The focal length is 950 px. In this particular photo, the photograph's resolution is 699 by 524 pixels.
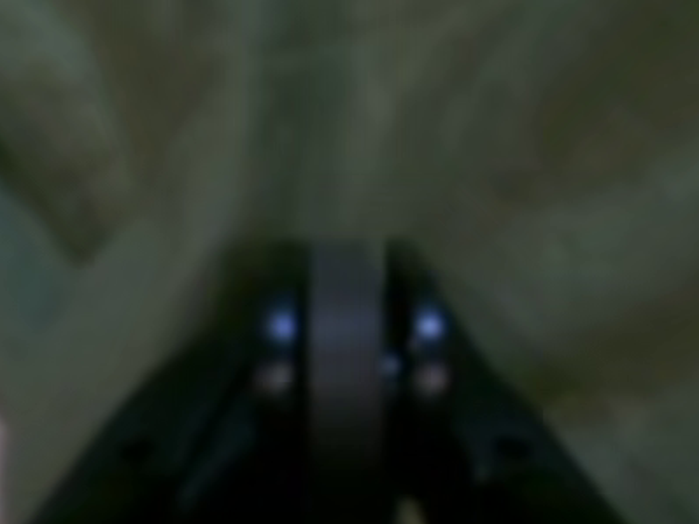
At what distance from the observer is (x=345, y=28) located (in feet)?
0.447

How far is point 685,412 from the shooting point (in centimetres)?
13.2

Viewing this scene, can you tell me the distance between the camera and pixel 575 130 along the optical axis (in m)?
0.135

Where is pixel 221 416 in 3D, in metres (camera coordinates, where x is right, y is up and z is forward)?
(-0.012, -0.015, 0.090)

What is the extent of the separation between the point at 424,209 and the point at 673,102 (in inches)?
1.46

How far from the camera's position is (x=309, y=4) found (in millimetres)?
136

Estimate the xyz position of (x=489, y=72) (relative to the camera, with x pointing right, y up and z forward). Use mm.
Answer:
(19, 26, 136)

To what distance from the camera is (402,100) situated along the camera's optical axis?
0.445 feet

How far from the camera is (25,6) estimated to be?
0.464 ft

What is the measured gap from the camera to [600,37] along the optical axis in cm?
13.5

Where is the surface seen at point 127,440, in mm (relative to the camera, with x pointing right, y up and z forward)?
(-20, -16, 85)

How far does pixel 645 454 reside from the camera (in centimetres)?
13.2

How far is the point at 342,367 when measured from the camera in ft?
0.326
